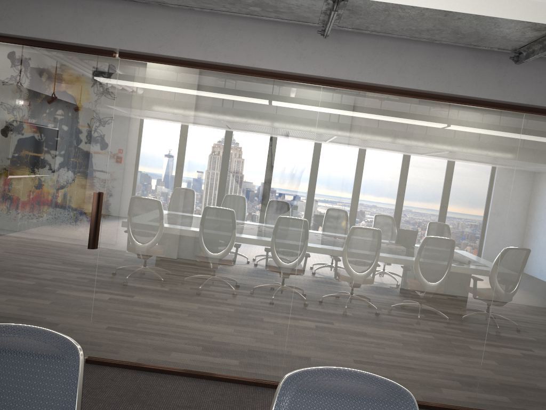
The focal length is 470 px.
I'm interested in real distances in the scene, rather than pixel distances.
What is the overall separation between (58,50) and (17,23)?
314mm

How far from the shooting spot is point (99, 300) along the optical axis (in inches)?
147

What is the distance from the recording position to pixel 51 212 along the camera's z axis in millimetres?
3685

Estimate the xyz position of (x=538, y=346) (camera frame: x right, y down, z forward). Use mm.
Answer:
(2093, 1111, 3724)

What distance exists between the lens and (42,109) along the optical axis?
3626 millimetres

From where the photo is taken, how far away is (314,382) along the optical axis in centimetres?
134

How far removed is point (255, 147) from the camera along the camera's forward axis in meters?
3.63

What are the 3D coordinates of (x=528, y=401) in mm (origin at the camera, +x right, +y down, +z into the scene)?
(2028, 1562, 3758)

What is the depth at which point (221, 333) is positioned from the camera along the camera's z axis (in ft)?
12.3

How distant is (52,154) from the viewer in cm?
365

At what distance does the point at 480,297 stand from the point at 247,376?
1941 mm

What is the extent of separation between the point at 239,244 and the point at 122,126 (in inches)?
50.2

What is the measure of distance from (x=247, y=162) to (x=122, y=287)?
1.39 meters

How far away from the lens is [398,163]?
3.63 meters

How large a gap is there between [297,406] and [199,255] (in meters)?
2.49

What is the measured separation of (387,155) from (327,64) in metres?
0.83

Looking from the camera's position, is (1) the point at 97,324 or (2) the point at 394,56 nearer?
(2) the point at 394,56

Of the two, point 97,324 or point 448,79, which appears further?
point 97,324

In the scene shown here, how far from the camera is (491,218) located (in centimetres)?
365

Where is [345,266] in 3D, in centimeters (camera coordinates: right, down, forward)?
(56, 48, 369)

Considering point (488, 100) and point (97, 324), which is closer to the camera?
point (488, 100)
